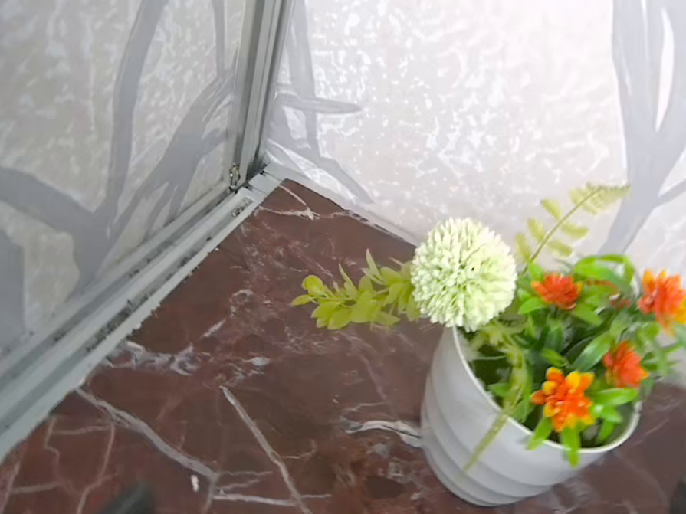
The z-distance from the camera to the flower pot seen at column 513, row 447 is 11.3 in.
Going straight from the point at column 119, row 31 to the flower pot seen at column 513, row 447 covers 14.1 in.
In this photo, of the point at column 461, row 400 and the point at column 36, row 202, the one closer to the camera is the point at column 461, row 400.
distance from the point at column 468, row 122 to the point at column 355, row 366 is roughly 9.3 in
